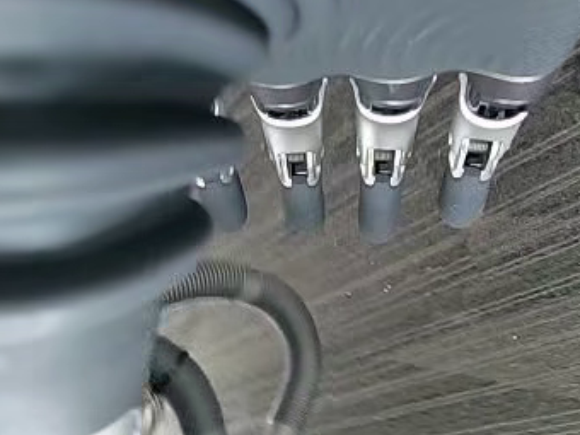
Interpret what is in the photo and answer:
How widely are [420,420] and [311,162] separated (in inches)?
27.26

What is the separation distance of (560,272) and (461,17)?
59.4 centimetres

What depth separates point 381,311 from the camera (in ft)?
2.418

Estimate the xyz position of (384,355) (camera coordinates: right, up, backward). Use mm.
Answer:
(137, -201, -753)

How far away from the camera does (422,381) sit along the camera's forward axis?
732 mm

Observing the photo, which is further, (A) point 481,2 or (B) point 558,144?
(B) point 558,144

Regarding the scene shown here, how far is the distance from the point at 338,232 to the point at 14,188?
2.304 feet

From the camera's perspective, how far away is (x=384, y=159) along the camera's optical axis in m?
0.179

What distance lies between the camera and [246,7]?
5.9 centimetres

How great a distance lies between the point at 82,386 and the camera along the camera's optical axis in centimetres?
5.7

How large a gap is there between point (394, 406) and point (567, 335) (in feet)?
0.913

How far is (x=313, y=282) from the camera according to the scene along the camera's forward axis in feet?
2.587

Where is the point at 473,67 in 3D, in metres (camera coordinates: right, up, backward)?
(0.030, 0.024, -0.092)

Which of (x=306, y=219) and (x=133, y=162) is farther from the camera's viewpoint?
(x=306, y=219)

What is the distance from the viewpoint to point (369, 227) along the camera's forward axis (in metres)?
0.213

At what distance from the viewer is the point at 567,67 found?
0.541 meters

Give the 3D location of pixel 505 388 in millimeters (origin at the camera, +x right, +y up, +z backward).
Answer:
(284, -224, -665)

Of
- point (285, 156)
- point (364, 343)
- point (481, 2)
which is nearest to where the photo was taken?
point (481, 2)

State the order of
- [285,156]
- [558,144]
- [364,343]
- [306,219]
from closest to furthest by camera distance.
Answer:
[285,156], [306,219], [558,144], [364,343]

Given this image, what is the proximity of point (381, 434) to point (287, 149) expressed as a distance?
2.450ft

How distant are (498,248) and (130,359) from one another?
0.623m

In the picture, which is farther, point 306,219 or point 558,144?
point 558,144

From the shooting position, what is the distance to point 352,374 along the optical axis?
794 mm
